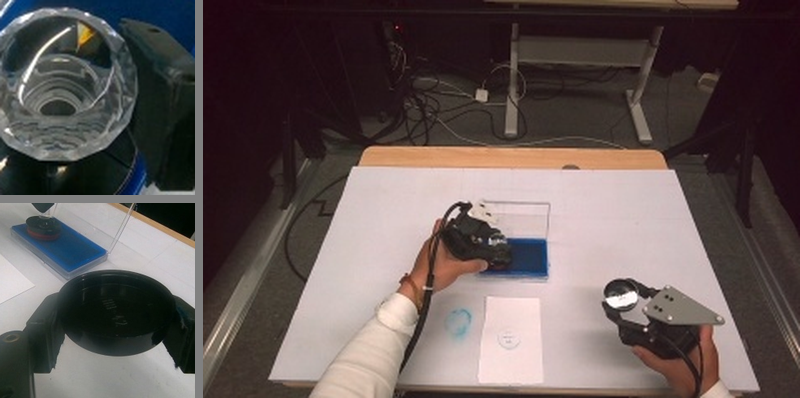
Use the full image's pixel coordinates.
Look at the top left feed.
Operator: Given pixel [83, 190] and pixel [55, 65], return the one closer to the camera.
Robot: That's pixel [55, 65].
Operator: Given pixel [73, 143] and pixel [83, 172], return the one closer to the camera.
Robot: That's pixel [73, 143].
Operator: Estimate depth: pixel [188, 80]. In millimeters, please.
Robot: 83 millimetres, roughly.
Operator: How far off is pixel [148, 67] from whoever took this picture? In millimeters, please.
Robot: Roughly 89 millimetres.
Operator: How much distance separates the camera from pixel [38, 94]? In millimeters, please.
Robot: Roughly 90 millimetres.
